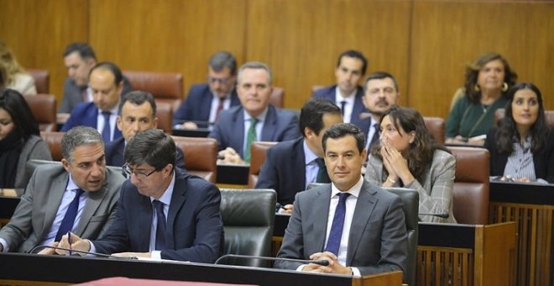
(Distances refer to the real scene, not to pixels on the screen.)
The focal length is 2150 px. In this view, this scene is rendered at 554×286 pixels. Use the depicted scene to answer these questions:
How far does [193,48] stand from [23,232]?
9.77 metres

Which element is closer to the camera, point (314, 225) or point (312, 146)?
point (314, 225)

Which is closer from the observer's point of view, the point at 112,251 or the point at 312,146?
the point at 112,251

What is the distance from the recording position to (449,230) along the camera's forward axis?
949 centimetres

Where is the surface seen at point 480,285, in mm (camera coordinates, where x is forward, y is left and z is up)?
(9398, -888, -621)

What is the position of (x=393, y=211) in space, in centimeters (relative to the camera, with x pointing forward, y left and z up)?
(877, -47, -28)

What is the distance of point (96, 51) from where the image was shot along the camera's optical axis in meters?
19.8

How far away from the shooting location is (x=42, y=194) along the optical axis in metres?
9.89

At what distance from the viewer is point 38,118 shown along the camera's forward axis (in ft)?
49.7

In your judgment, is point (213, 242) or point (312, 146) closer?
point (213, 242)

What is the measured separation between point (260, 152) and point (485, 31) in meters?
6.30

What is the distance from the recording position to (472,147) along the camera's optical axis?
12547 mm

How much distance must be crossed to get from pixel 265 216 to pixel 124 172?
3.37ft

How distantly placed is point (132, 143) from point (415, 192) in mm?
1213

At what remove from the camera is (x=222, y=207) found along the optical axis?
9531 millimetres

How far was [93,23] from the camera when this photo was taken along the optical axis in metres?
19.8

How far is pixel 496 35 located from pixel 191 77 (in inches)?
122

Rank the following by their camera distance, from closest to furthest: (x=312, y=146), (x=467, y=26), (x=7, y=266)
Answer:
(x=7, y=266)
(x=312, y=146)
(x=467, y=26)

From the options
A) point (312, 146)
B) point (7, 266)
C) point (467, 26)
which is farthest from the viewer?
point (467, 26)

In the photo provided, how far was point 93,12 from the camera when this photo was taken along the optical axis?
19.8 metres

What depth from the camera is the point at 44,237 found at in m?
9.81

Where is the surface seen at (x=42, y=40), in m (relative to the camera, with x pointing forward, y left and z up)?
(20.06, 2.18, 0.95)

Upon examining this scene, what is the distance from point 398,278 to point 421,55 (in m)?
10.8
